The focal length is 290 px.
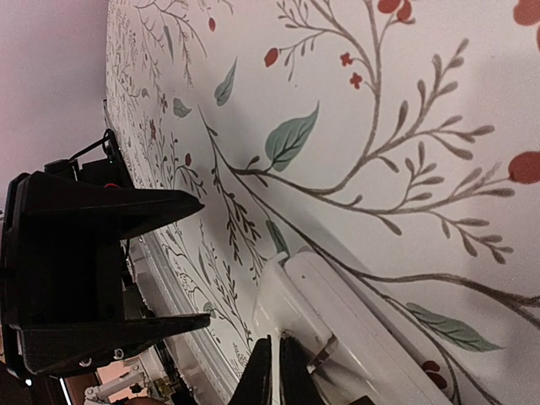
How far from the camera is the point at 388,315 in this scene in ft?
0.253

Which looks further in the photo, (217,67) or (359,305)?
(217,67)

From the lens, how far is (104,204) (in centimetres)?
9.7

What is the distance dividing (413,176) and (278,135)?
0.166 ft

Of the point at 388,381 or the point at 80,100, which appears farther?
the point at 80,100

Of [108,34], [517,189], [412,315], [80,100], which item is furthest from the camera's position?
[80,100]

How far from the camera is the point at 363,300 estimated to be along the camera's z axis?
84 mm

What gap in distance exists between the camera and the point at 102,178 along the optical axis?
1.296ft

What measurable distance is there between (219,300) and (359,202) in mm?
148

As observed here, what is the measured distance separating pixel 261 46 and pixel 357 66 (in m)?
0.043

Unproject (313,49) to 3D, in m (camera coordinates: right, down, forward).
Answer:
(0.012, -0.044, 0.076)

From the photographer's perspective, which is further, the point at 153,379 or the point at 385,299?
the point at 153,379

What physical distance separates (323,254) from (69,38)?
0.591 metres

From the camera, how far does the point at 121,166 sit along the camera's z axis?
1.307 feet

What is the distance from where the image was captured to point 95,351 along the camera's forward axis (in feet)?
0.263

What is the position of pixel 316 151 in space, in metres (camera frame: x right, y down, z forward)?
(0.014, -0.015, 0.086)

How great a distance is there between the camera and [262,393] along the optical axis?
0.206 ft

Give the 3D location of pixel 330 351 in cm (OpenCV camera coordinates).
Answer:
(1.7, 4.3, 7.4)

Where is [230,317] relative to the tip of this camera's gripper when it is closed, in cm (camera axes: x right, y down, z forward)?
(-2.9, 2.7, 9.1)

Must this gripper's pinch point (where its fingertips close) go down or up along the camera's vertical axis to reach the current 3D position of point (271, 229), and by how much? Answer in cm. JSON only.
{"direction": "up", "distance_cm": 4.1}

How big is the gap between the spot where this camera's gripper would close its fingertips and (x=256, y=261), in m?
0.048

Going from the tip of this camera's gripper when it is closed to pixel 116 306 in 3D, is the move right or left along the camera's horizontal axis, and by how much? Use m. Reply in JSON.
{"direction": "left", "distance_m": 0.086}

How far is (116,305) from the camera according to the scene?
0.135 m

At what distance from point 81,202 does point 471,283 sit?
12.9 cm

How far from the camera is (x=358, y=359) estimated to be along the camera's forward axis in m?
0.067

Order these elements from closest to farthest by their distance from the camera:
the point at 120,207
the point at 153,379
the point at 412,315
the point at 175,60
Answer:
the point at 412,315 → the point at 120,207 → the point at 175,60 → the point at 153,379
